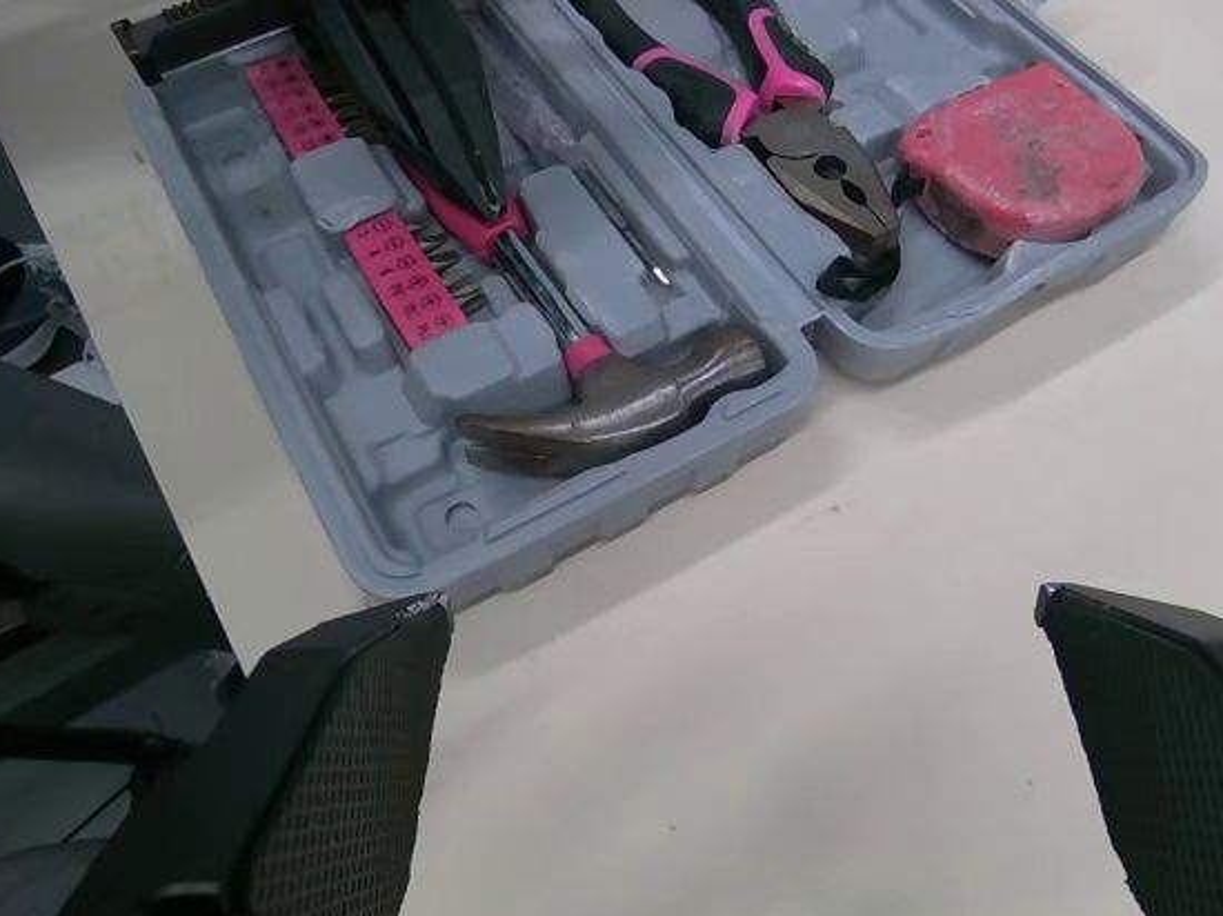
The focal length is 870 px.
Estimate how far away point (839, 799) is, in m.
0.184
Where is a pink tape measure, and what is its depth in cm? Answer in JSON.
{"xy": [1023, 152], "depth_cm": 24.1}
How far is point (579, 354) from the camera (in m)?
0.219
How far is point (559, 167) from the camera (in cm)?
24.7
